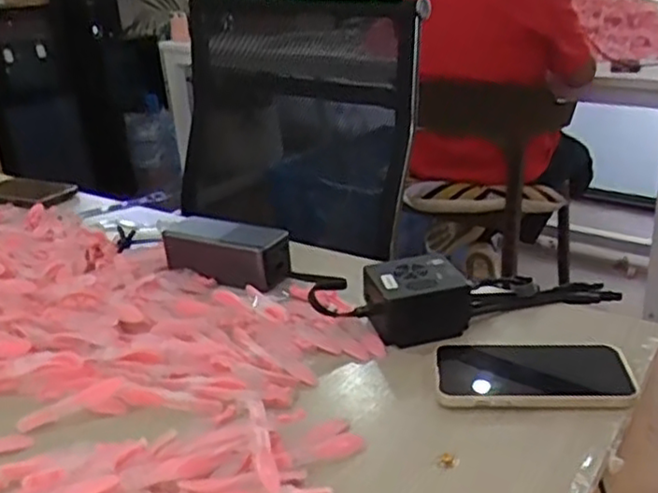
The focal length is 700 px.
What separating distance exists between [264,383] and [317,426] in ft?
0.201

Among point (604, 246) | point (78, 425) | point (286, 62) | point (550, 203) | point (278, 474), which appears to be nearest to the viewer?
point (278, 474)

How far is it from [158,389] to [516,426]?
10.54 inches

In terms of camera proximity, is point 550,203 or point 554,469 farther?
point 550,203

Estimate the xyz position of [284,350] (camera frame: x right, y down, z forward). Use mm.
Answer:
(-36, 85, 578)

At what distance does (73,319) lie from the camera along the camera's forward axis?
634 millimetres

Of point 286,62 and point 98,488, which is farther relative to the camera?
point 286,62

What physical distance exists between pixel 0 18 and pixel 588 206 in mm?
2260

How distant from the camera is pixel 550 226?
2328 millimetres

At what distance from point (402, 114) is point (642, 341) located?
22.22 inches

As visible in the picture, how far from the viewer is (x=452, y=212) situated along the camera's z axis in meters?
1.640

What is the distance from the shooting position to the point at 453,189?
1.640 metres

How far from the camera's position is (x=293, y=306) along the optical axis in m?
0.638

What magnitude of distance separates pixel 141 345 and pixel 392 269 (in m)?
0.217

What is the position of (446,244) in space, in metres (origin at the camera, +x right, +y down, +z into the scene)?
(0.335, -0.007, 1.988)

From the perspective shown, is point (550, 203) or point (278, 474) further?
point (550, 203)

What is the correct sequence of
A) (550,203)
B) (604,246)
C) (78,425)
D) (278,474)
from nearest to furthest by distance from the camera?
1. (278,474)
2. (78,425)
3. (550,203)
4. (604,246)

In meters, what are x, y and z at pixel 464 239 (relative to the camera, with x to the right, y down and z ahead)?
(0.378, -0.019, 1.929)

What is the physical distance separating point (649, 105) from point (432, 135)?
64.0cm

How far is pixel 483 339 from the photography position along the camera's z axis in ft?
1.881

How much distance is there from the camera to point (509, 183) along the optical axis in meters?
1.601

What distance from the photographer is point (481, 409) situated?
0.489 metres

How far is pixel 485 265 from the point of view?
2.004 metres
